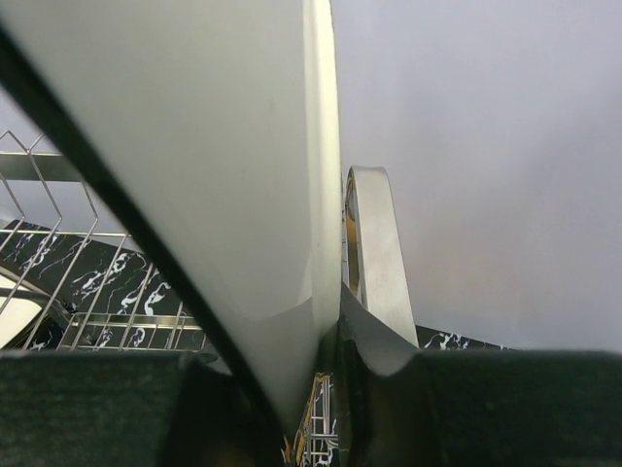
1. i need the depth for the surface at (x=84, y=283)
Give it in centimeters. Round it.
Depth: 66 centimeters.
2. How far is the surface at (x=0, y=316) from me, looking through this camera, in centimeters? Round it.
Roughly 56 centimeters.
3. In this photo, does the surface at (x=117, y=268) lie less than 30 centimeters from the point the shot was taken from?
No
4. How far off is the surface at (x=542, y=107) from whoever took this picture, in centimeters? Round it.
Around 33 centimeters.
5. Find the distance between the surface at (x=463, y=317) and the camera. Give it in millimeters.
Around 580 millimeters.
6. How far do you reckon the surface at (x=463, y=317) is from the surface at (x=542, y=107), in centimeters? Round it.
My estimate is 35 centimeters.
